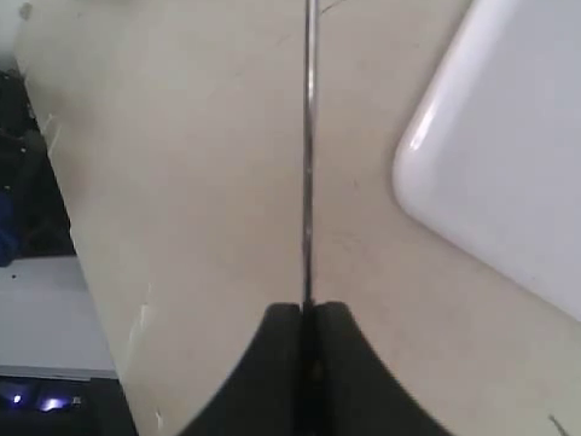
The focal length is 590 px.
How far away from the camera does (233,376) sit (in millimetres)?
90

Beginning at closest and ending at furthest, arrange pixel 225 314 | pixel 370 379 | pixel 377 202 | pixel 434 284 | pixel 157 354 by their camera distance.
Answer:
pixel 370 379
pixel 434 284
pixel 377 202
pixel 225 314
pixel 157 354

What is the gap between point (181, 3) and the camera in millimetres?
691

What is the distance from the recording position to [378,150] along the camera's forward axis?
1.084 ft

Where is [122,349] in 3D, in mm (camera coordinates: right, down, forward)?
(-148, 116, 540)

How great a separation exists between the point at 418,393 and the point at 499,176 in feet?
0.331

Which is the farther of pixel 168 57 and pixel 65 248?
pixel 65 248

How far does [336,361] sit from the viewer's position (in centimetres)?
9.4

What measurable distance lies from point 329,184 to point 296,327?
25.8 cm

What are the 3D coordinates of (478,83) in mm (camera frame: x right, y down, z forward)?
(90, -64, 281)

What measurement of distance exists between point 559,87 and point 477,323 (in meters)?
0.104

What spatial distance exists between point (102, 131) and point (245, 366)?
77.6 cm

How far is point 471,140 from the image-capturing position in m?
0.275

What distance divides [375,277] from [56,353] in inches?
48.11

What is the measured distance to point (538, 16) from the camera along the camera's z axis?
262 mm

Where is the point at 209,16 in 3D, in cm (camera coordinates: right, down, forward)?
(-8.3, -20.6, 60.1)

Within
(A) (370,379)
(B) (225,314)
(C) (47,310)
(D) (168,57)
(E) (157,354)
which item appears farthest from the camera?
(C) (47,310)

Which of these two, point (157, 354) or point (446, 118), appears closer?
point (446, 118)

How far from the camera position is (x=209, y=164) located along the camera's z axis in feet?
1.655

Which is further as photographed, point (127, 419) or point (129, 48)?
point (129, 48)

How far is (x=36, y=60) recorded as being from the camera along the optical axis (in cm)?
149.3

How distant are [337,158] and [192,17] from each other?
366mm

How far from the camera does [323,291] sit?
33.7 cm
